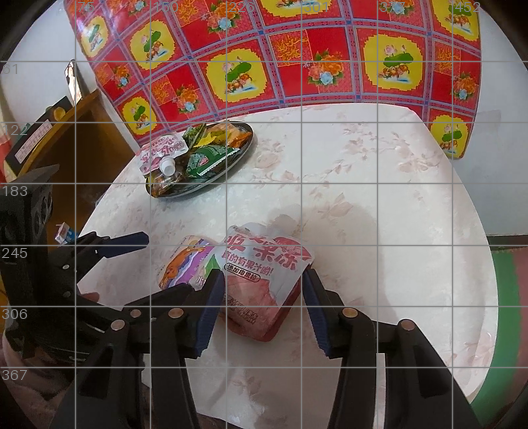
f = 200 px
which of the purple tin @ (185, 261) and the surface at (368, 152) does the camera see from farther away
the surface at (368, 152)
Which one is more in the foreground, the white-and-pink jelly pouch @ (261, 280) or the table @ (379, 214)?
the white-and-pink jelly pouch
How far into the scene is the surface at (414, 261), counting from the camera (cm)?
11.9 cm
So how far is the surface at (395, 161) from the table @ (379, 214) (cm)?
7.8 cm
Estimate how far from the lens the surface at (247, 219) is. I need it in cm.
19.2 cm
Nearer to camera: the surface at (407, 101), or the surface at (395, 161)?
the surface at (395, 161)
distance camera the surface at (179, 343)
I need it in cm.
6.0 cm
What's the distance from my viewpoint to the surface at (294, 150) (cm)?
23.7 cm
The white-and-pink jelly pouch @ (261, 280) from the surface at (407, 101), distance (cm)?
40.2 cm
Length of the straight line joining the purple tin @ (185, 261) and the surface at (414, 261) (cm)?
18.4 cm
